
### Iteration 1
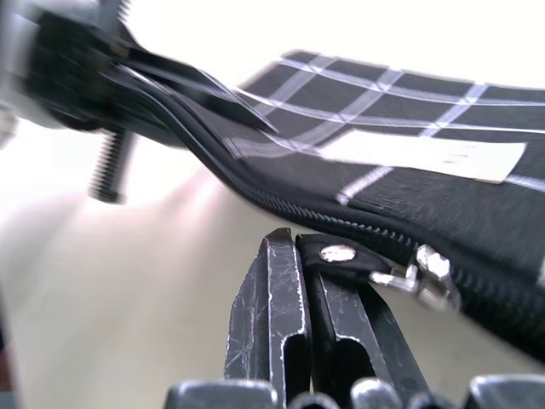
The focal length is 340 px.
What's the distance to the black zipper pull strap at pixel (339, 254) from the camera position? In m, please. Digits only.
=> 0.07
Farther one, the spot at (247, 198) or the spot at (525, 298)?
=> spot at (247, 198)
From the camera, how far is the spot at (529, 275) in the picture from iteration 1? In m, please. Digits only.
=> 0.07
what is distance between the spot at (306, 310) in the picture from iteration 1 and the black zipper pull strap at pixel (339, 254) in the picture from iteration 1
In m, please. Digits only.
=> 0.02

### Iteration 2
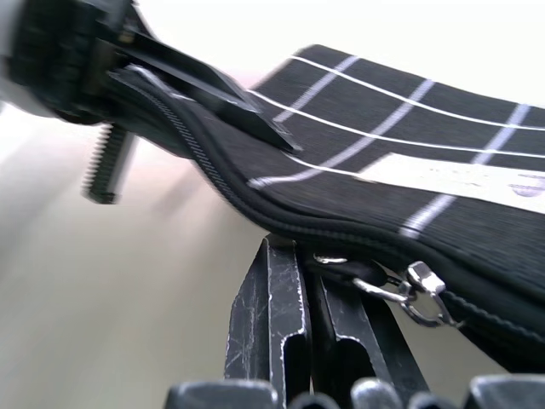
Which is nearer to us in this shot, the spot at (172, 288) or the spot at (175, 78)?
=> spot at (175, 78)
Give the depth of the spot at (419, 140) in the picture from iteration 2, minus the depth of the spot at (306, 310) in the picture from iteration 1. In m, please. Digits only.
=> 0.06
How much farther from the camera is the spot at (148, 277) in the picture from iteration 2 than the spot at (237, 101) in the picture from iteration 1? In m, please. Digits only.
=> 0.05

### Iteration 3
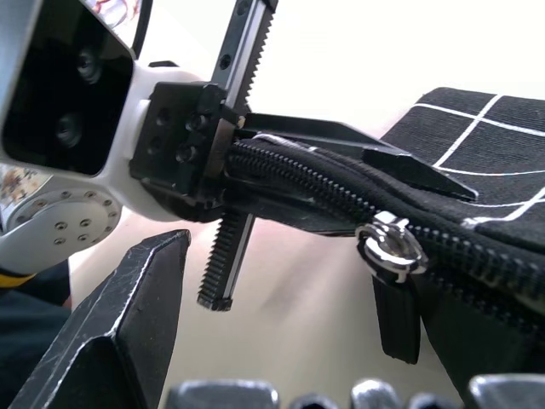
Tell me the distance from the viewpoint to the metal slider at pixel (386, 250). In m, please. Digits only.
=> 0.07
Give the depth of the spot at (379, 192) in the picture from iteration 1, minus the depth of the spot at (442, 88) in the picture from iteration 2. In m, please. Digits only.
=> -0.05
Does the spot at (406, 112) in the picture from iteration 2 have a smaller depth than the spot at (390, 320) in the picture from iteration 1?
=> no
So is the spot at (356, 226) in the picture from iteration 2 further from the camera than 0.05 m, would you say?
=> yes
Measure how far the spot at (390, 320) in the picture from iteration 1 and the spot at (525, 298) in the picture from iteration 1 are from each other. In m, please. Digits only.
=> 0.03
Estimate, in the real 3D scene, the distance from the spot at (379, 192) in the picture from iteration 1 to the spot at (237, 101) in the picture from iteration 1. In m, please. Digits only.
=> 0.07
